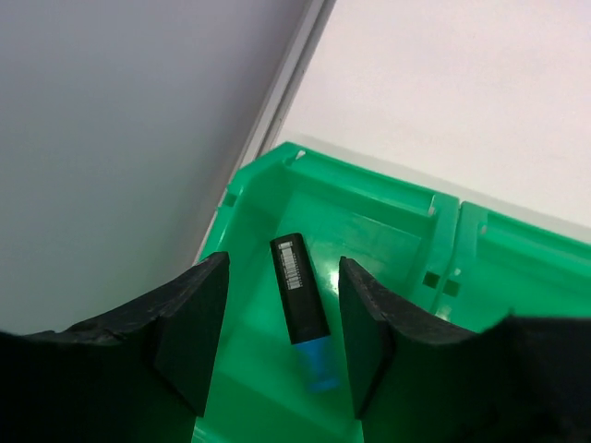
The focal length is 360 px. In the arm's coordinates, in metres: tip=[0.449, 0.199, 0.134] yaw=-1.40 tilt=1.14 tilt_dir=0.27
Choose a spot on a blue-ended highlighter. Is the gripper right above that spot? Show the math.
Blue-ended highlighter: pixel (297, 299)
Spot straight below the gripper: (317, 285)
Error right in the picture ~ -0.013 m
Error up in the picture ~ -0.009 m
Picture right, in the arm's axes = (cos(yaw), sin(yaw)) = (cos(-1.40), sin(-1.40)) = (0.170, -0.985)
Picture up, in the arm's axes = (-sin(yaw), cos(yaw)) = (0.985, 0.170)
Move = error right * picture right + error up * picture up = -0.013 * (0.170, -0.985) + (-0.009) * (0.985, 0.170) = (-0.011, 0.011) m
New position = tip + move = (0.449, 0.199) + (-0.011, 0.011) = (0.438, 0.210) m
Length of the move = sqrt((-0.011)**2 + 0.011**2) = 0.016 m
Lined up (within 0.02 m)? 0.016 < 0.02, so yes
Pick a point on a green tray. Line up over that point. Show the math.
Green tray: pixel (388, 222)
Spot straight below the gripper: (317, 285)
Error right in the picture ~ 0.049 m
Error up in the picture ~ 0.041 m
Picture right, in the arm's axes = (cos(yaw), sin(yaw)) = (cos(-1.40), sin(-1.40)) = (0.170, -0.985)
Picture up, in the arm's axes = (-sin(yaw), cos(yaw)) = (0.985, 0.170)
Move = error right * picture right + error up * picture up = 0.049 * (0.170, -0.985) + 0.041 * (0.985, 0.170) = (0.049, -0.041) m
New position = tip + move = (0.449, 0.199) + (0.049, -0.041) = (0.498, 0.158) m
Length of the move = sqrt(0.049**2 + (-0.041)**2) = 0.064 m
Already lined up (within 0.02 m)? 0.064 >= 0.02, so no
